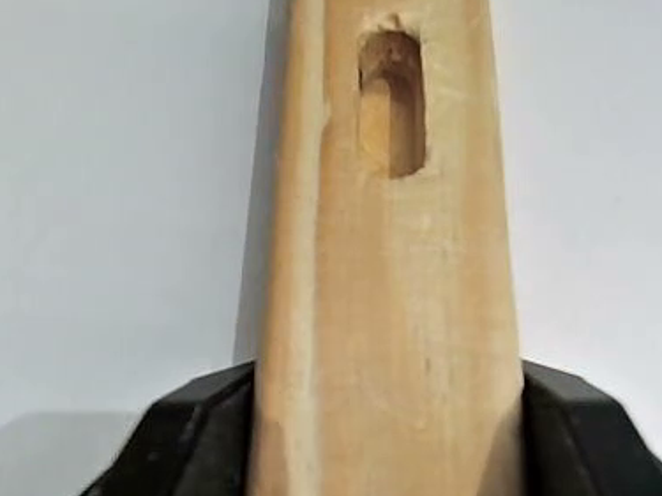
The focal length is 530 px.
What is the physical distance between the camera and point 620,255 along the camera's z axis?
4.11 inches

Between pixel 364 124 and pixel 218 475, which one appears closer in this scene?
pixel 218 475

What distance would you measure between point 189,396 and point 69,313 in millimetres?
43

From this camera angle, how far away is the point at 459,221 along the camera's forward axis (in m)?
0.093

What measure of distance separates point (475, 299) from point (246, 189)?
58 millimetres

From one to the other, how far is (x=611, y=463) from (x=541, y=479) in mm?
15

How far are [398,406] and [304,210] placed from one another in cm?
3.8

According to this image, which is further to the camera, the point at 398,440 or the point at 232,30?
the point at 232,30

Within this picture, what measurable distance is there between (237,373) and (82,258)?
46mm

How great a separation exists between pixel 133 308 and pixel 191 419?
4.2 cm

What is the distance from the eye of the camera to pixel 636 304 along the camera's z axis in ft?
0.324

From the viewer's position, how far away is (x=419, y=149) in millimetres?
103

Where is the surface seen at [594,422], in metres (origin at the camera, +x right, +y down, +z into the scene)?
(0.034, 0.023, 0.064)

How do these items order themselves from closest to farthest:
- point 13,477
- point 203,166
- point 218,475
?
point 218,475 < point 13,477 < point 203,166

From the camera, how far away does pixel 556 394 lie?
0.234ft

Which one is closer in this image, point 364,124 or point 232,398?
point 232,398

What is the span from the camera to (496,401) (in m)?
0.078

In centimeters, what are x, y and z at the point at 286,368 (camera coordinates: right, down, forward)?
(-0.7, 1.9, 8.4)

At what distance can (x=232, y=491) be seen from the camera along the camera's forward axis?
7.6cm

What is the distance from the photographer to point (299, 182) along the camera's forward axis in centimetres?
9.9

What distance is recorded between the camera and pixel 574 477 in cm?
5.9

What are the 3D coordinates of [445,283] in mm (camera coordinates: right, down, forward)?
(19, 6, 88)

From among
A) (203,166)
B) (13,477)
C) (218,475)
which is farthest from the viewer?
(203,166)
